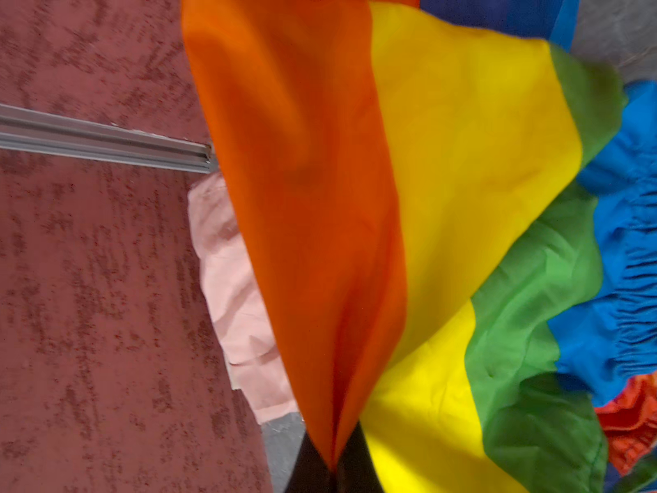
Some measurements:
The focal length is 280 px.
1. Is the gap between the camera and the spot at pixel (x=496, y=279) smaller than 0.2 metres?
Yes
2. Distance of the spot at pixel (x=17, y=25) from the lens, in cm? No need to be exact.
~23 centimetres
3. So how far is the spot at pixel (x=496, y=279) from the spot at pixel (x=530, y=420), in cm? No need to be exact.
~8 centimetres
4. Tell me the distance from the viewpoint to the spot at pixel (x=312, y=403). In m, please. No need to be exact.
~0.08 metres
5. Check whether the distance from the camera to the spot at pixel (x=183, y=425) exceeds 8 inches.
Yes
